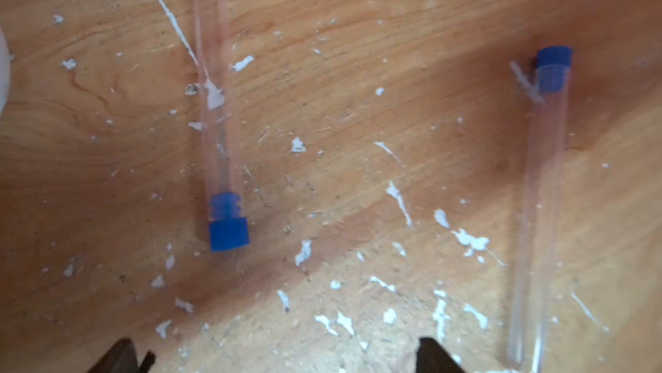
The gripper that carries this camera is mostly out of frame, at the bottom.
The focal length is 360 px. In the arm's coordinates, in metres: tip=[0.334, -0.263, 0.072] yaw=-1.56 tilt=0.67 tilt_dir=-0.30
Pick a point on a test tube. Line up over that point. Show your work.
Test tube: at (540, 214)
Spot straight below the gripper: (248, 305)
Gap right in the image: about 0.156 m
Gap up in the image: about 0.035 m
Image right, in the arm's axes = (cos(yaw), sin(yaw)) = (cos(-1.56), sin(-1.56)) = (0.011, -1.000)
Image up, in the arm's axes = (-sin(yaw), cos(yaw)) = (1.000, 0.011)
Move = gap right * image right + gap up * image up = 0.156 * (0.011, -1.000) + 0.035 * (1.000, 0.011) = (0.037, -0.156) m
New position = tip + move = (0.334, -0.263) + (0.037, -0.156) = (0.371, -0.419) m
Length of the move = sqrt(0.037^2 + (-0.156)^2) = 0.160 m
Already lined up (within 0.02 m)? 0.160 >= 0.02, so no
